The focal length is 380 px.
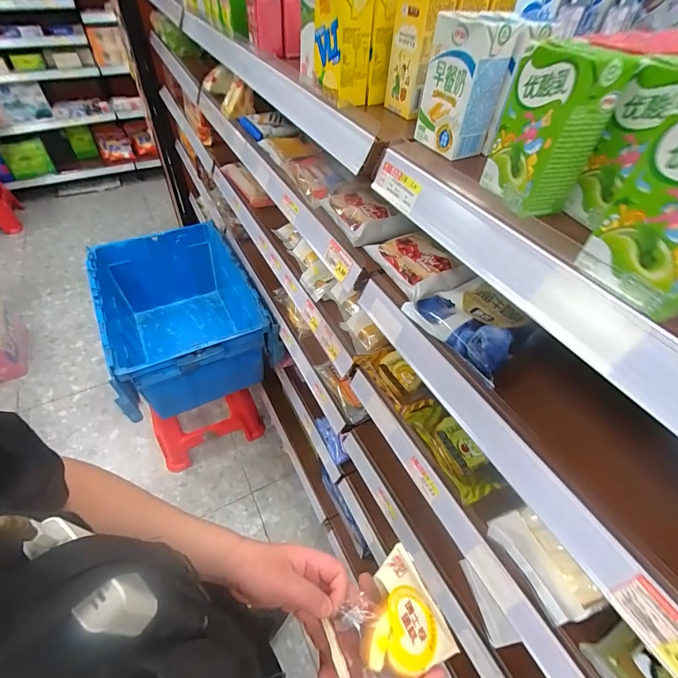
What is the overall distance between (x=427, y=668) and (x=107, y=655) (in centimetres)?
32.4

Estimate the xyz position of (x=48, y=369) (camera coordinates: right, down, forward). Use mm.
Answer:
(-1500, 160, 1945)

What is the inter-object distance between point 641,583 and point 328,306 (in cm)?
61.3

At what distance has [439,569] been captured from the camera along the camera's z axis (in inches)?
26.64

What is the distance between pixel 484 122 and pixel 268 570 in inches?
20.07

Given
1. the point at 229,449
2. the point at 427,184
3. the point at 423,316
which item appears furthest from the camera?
the point at 229,449

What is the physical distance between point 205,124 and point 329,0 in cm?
105.4

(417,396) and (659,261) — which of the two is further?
(417,396)

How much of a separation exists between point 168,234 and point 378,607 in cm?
138.3

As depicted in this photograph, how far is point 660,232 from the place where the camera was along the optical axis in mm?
215

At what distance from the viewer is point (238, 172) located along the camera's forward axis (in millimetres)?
1094

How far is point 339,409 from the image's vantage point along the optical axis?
877 millimetres

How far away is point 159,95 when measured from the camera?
5.999 ft

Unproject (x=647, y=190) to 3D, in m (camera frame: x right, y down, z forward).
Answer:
(0.176, -0.085, 0.215)

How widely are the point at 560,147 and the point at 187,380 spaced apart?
0.985 m

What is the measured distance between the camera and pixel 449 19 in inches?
13.13

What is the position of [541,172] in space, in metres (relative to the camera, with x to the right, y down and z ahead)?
(0.151, -0.124, 0.280)

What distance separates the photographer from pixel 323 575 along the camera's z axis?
0.416m

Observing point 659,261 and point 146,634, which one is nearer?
point 659,261

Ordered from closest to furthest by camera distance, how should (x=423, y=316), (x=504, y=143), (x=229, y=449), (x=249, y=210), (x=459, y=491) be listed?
(x=504, y=143)
(x=423, y=316)
(x=459, y=491)
(x=249, y=210)
(x=229, y=449)

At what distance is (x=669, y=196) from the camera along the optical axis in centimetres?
20.7

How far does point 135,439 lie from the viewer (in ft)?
5.509

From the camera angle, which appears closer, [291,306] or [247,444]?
[291,306]
